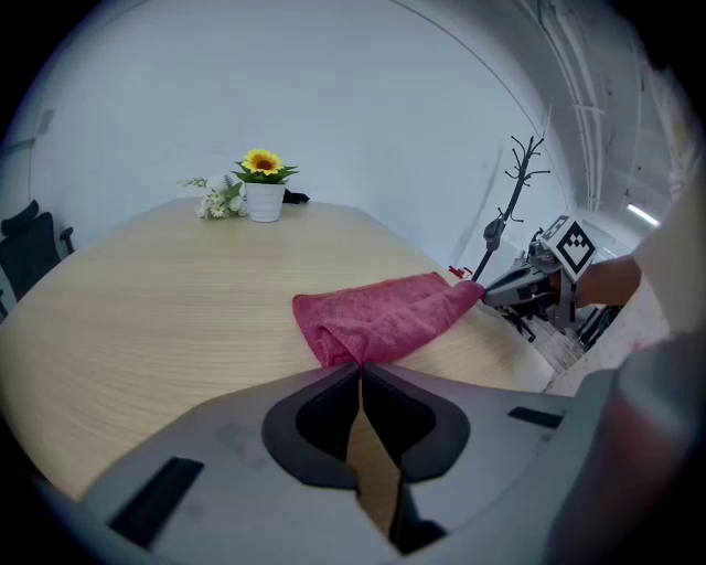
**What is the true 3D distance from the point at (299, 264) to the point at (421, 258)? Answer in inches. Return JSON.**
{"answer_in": 11.8}

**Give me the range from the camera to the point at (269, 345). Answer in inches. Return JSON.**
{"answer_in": 5.0}

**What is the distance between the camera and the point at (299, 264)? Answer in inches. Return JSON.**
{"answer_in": 10.0}

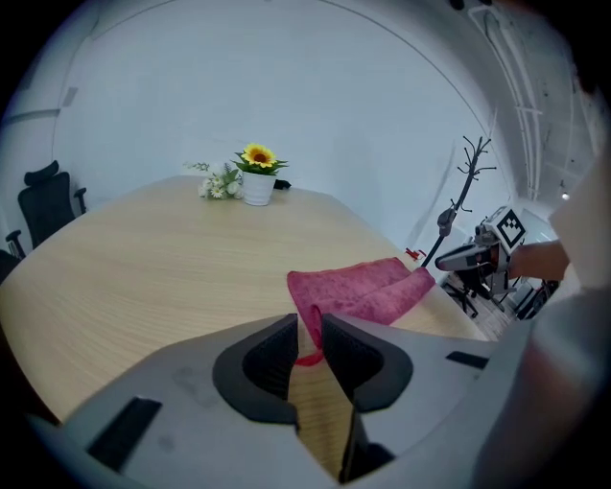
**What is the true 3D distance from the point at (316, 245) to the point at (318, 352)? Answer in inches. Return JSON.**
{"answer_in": 8.0}

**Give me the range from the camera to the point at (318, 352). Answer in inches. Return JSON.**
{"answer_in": 5.0}

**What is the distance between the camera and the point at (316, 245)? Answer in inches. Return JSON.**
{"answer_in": 11.9}

